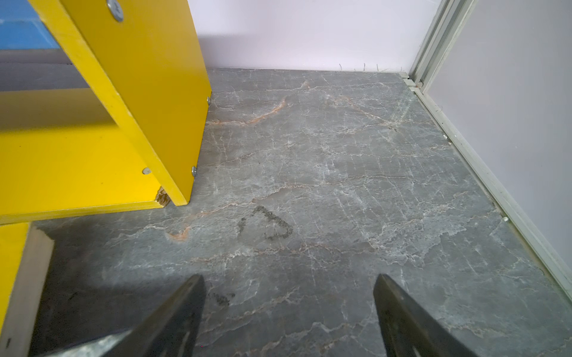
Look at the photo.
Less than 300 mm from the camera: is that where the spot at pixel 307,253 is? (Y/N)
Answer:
Y
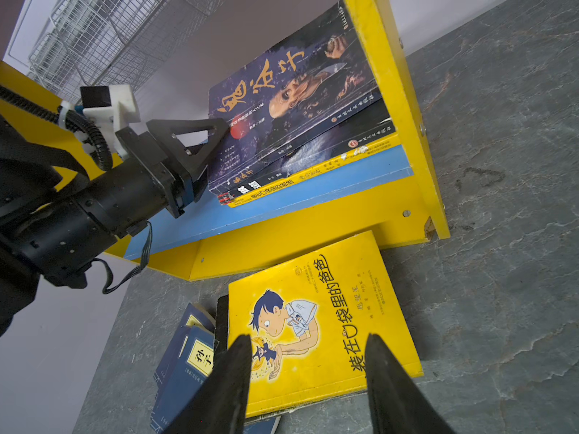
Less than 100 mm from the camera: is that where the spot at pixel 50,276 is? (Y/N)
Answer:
N
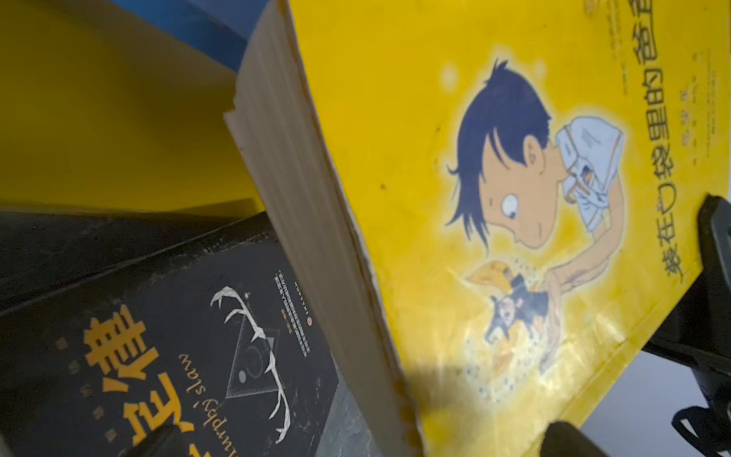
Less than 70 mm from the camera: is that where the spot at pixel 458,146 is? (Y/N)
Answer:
N
